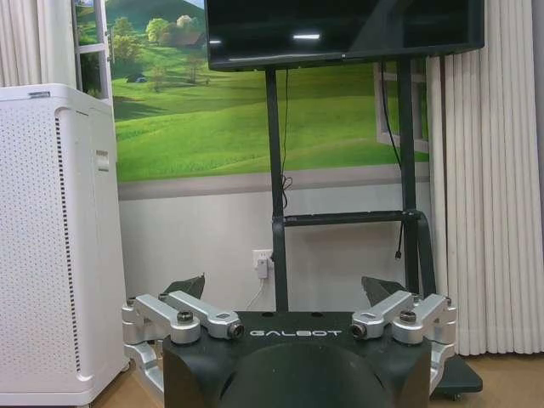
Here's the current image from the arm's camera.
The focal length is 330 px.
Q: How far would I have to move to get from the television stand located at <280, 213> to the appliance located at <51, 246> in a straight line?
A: I'd say 79 centimetres.
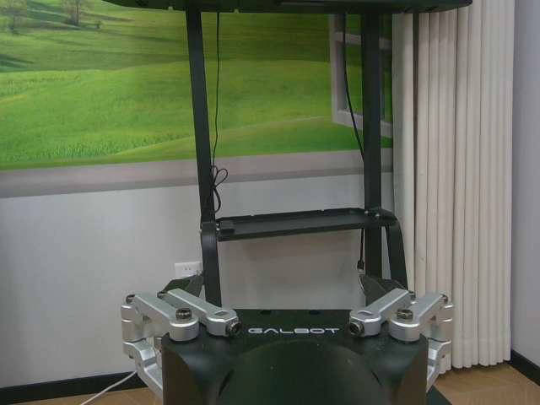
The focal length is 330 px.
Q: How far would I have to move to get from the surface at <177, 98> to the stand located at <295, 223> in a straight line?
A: I'd say 55 centimetres.
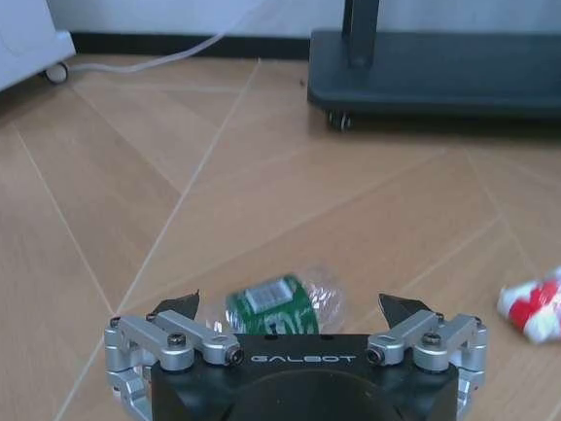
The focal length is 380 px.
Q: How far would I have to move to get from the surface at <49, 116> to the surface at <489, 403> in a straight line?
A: I'd say 79 centimetres.
